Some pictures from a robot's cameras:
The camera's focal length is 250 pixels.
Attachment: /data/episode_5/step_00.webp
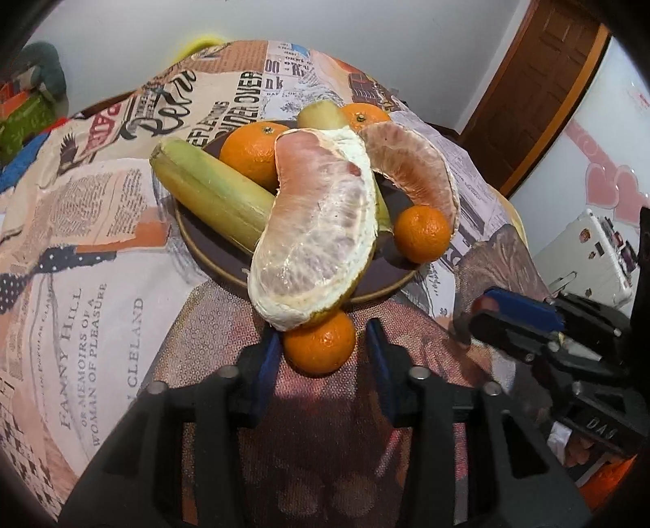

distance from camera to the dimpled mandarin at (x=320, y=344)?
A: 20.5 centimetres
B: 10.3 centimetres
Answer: B
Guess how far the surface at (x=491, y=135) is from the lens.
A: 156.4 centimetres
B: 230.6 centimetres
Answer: A
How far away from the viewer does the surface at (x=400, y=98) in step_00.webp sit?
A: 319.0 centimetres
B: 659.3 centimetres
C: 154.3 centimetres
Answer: C
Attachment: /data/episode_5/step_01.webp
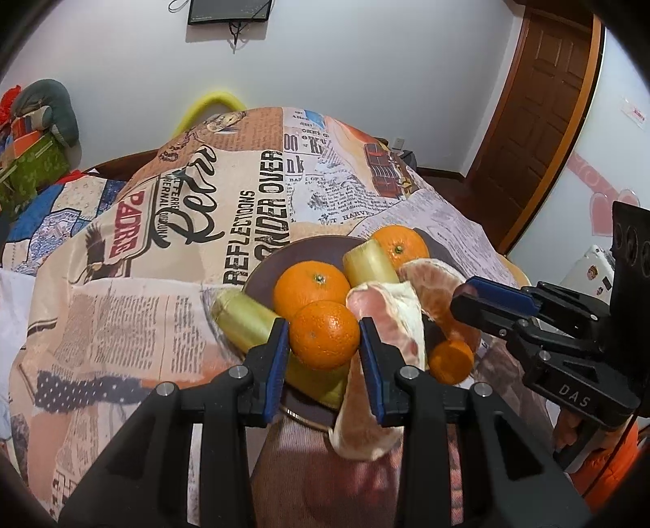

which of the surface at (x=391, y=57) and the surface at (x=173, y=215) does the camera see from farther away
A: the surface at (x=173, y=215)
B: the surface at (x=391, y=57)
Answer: B
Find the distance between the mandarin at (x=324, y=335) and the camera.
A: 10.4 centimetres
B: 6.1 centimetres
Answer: A
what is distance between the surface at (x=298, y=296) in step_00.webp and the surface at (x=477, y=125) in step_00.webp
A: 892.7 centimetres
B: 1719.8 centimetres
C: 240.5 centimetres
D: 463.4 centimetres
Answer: C
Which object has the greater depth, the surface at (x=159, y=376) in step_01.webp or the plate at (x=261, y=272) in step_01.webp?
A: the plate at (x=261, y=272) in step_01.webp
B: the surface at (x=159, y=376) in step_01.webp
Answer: A
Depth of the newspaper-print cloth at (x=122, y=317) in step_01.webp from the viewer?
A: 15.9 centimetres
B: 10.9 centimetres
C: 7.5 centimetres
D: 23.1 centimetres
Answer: A
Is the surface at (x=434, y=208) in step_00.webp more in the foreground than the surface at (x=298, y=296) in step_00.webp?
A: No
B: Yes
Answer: A
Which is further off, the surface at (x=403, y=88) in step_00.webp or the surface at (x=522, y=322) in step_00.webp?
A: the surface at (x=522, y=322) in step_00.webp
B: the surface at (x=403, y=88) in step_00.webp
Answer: B
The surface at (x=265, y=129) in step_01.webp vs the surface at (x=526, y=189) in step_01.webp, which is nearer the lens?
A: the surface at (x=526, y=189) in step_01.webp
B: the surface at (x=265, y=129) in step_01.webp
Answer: B
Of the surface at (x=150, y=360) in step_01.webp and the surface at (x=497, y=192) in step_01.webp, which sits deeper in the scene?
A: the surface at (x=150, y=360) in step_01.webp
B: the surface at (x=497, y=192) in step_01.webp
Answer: B
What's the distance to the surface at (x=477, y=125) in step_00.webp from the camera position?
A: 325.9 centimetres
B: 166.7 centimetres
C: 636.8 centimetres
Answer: B
